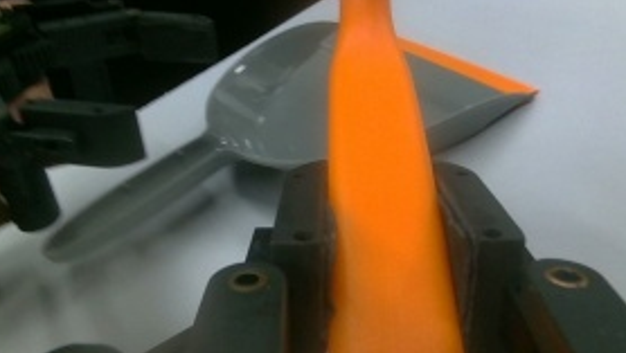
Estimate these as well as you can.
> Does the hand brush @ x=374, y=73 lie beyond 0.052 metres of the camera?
Yes
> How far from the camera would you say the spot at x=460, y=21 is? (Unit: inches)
13.3 inches
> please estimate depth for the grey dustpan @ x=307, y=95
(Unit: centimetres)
33.4 centimetres
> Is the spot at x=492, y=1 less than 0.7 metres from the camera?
Yes
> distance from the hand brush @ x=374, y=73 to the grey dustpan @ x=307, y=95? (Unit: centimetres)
24.1 centimetres
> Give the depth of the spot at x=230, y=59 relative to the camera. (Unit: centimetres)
42.9 centimetres
